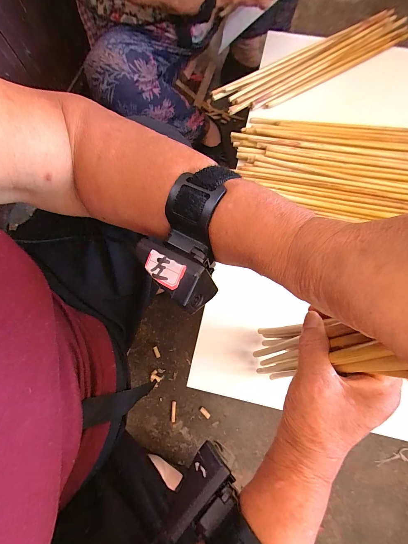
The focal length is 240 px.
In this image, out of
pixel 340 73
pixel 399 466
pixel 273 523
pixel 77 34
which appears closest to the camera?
pixel 273 523

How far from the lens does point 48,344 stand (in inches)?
8.10

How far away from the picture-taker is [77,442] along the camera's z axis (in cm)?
22.8

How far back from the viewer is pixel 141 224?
0.678 ft

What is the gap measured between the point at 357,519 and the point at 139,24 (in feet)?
3.80

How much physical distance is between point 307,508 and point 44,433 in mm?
193

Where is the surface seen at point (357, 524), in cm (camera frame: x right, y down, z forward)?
(32.9, 54.1, 50.5)

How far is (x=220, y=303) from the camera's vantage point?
0.44 metres

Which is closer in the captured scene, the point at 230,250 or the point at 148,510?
the point at 230,250

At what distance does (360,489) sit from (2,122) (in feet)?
2.71

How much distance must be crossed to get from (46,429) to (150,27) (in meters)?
0.73

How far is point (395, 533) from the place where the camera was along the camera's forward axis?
0.50 meters

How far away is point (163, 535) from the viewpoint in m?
0.26

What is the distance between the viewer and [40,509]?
0.17 meters

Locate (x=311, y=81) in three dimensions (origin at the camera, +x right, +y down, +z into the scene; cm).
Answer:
(26.2, -46.4, 60.2)

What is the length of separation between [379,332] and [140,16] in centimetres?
73.1

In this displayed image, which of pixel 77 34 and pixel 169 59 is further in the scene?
pixel 77 34

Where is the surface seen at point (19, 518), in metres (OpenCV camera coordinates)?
(-0.116, 0.156, 0.153)

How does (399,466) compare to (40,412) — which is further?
(399,466)

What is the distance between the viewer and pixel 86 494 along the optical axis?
0.907 ft

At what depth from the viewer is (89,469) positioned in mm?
279

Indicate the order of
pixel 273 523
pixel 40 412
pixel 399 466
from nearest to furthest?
1. pixel 273 523
2. pixel 40 412
3. pixel 399 466

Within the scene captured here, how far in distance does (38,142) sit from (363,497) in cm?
82.3
